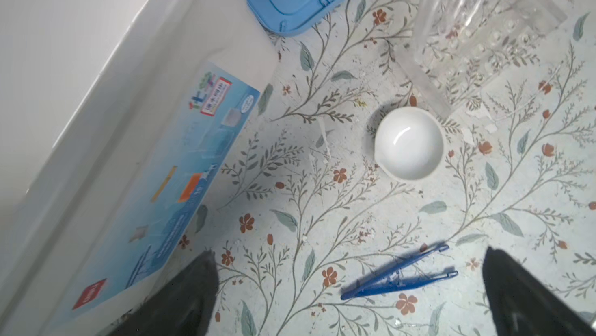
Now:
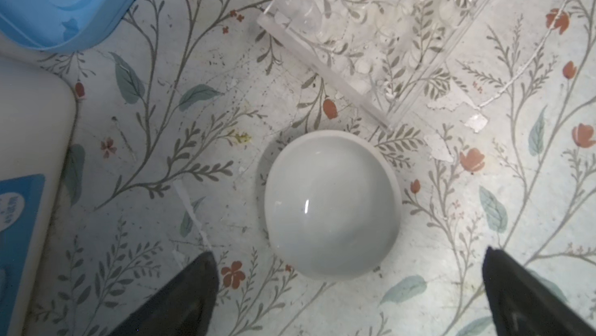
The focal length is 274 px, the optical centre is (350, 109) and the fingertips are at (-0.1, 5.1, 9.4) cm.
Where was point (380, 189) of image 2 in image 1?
[436, 146]
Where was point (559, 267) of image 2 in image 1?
[522, 217]
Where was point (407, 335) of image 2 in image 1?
[430, 233]
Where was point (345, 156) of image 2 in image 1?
[423, 124]
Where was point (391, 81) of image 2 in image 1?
[449, 95]
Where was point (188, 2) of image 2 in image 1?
[348, 27]
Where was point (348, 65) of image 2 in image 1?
[429, 80]
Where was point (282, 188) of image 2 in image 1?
[386, 130]
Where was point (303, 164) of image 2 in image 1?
[400, 121]
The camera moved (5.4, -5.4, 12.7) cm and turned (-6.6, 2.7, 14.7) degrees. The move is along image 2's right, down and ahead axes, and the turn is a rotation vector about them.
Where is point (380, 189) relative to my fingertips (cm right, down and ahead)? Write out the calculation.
In image 1: (436, 146)
Lens distortion: small
Without the rotation = (436, 146) rotated by (6.6, -2.7, -14.7) degrees = (424, 93)
Parallax in y = 93 - 189 = -96 px
Pixels from centre = 93 - 109 = -16 px
Depth = (focal length * move down - pixels from centre * move ahead) / parallax = (274 * (-5.4) - (-16) * 12.7) / (-96) = (-1479.6 - (-203.2)) / (-96) = -1276.4 / (-96) = 13.3 cm
Right of the camera ~ 1.4 cm
Down from the camera ~ 3.6 cm
From the fingertips = (right, down, depth) - fingertips = (1.4, 3.6, 13.3) - (-0.1, 5.1, 9.4) = (1.5, -1.5, 3.9) cm
Would closing now pinch that exact spot? no
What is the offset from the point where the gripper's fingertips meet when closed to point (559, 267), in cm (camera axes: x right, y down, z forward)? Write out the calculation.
In image 1: (522, 217)
Lens distortion: small
Without the rotation = (522, 217) rotated by (6.6, -2.7, -14.7) degrees = (517, 138)
Parallax in y = 138 - 267 = -129 px
Pixels from centre = 138 - 109 = 29 px
Depth = (focal length * move down - pixels from centre * move ahead) / parallax = (274 * (-5.4) - 29 * 12.7) / (-129) = (-1479.6 - 368.3) / (-129) = -1847.9 / (-129) = 14.3 cm
Right of the camera ~ 10.9 cm
Down from the camera ~ 7.7 cm
From the fingertips = (right, down, depth) - fingertips = (10.9, 7.7, 14.3) - (-0.1, 5.1, 9.4) = (11.0, 2.6, 4.9) cm
Would closing now pinch that exact spot? no
